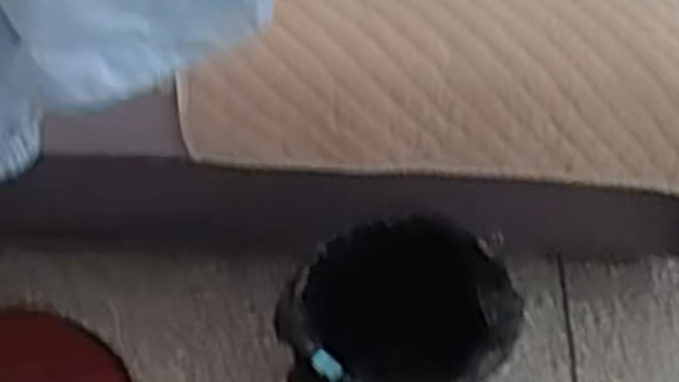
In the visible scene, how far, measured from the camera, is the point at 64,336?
132.2 cm

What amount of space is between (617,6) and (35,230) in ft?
2.770

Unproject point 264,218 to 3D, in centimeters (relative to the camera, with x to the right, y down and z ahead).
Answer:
(-10.9, 4.1, 150.9)

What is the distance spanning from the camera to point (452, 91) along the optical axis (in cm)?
115.6

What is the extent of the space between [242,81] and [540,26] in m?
0.347

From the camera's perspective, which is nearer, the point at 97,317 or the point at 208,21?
the point at 208,21

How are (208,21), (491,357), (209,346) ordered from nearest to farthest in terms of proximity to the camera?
(208,21), (491,357), (209,346)

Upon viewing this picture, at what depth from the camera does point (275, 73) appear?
115.2 cm

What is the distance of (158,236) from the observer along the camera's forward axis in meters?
1.480

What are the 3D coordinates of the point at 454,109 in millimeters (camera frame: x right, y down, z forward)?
(133, -94, 1166)

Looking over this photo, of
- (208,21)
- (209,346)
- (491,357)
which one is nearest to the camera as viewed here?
(208,21)

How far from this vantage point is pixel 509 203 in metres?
1.489

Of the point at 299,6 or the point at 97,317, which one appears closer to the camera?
the point at 299,6

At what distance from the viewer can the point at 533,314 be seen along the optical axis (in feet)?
4.733

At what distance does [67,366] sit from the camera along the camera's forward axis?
4.305ft

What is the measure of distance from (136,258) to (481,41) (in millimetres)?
615

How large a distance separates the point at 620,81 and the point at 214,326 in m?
0.655

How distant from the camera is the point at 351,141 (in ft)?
3.890

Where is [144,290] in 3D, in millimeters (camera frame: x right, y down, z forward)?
(-276, 141, 1469)

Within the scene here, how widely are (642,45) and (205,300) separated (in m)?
0.713

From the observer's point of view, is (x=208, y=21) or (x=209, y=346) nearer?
(x=208, y=21)

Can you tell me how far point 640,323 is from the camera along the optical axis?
142.8cm

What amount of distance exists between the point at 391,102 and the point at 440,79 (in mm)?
61
